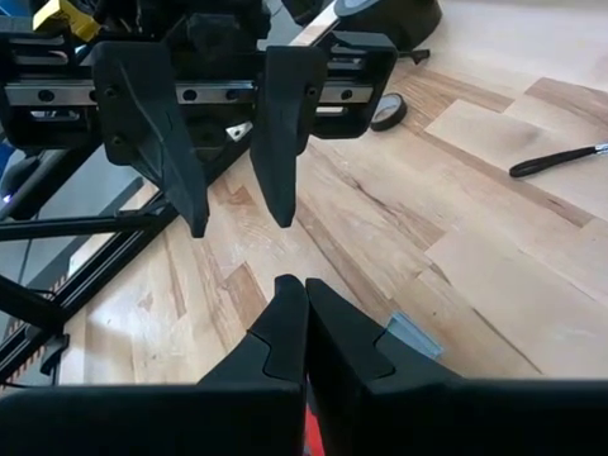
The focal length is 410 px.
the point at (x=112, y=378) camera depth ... 0.462 metres
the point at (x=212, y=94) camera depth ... 0.190 metres
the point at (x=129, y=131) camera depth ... 0.174 metres
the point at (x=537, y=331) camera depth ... 0.253 metres
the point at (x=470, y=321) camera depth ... 0.278 metres
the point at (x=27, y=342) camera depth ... 0.600 metres
